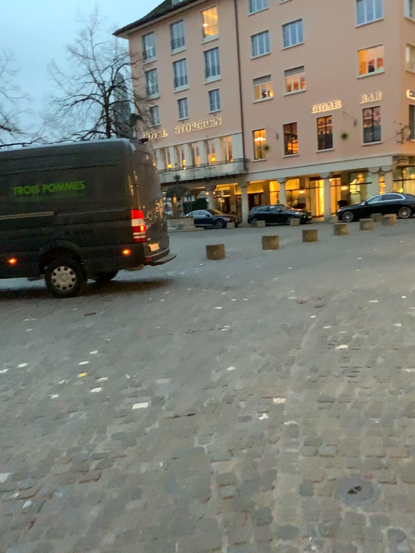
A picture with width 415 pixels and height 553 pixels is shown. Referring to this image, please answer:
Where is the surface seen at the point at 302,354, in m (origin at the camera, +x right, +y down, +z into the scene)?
(0.85, 0.74, 4.05)

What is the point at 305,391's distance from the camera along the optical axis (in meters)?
3.26

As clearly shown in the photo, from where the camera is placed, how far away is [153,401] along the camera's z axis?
3.30 metres

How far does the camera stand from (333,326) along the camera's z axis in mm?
4812

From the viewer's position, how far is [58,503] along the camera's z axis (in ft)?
7.19

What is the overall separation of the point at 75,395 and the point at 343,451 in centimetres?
207

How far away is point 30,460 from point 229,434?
3.79ft

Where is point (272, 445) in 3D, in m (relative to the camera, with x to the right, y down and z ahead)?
(0.37, 0.97, 2.55)

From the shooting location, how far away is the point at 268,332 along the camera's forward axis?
4.78m

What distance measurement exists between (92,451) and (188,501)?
79cm

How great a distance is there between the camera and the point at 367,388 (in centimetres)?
320

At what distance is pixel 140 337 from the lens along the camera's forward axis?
197 inches

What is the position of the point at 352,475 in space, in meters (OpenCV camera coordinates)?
(0.70, 0.99, 2.20)

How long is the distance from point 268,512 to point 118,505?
2.27 ft

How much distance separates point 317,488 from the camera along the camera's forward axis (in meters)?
2.13

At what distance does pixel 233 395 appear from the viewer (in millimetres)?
3287

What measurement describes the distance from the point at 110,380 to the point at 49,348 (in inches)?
54.0
